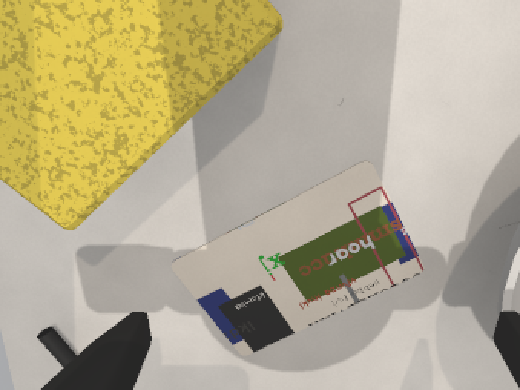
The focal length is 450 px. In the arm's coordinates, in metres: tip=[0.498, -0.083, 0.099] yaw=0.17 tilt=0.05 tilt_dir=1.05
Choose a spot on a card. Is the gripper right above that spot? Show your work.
Card: at (301, 260)
Where the gripper would land: (314, 258)
Offset right in the picture ≈ -0.005 m
Offset up in the picture ≈ -0.001 m
Picture right, in the arm's axes = (cos(yaw), sin(yaw)) = (cos(0.17), sin(0.17)) = (0.986, 0.169)
Picture up, in the arm's axes = (-sin(yaw), cos(yaw)) = (-0.169, 0.986)
Move = offset right × picture right + offset up × picture up = -0.005 × (0.986, 0.169) + (-0.001) × (-0.169, 0.986) = (-0.005, -0.002) m
Target = tip + move = (0.498, -0.083) + (-0.005, -0.002) = (0.493, -0.085) m
Length of the move = √((-0.005)² + (-0.002)²) = 0.005 m
Lined up (within 0.02 m)? 0.005 < 0.02, so yes
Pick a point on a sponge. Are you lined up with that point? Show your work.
Sponge: at (86, 52)
Where the gripper would land: (314, 258)
Offset right in the picture ≈ -0.062 m
Offset up in the picture ≈ 0.077 m
Picture right, in the arm's axes = (cos(yaw), sin(yaw)) = (cos(0.17), sin(0.17)) = (0.986, 0.169)
Picture up, in the arm's axes = (-sin(yaw), cos(yaw)) = (-0.169, 0.986)
Move = offset right × picture right + offset up × picture up = -0.062 × (0.986, 0.169) + 0.077 × (-0.169, 0.986) = (-0.074, 0.065) m
Target = tip + move = (0.498, -0.083) + (-0.074, 0.065) = (0.424, -0.018) m
Length of the move = √((-0.074)² + 0.065²) = 0.098 m
Lined up (within 0.02 m)? 0.098 ≥ 0.02, so no
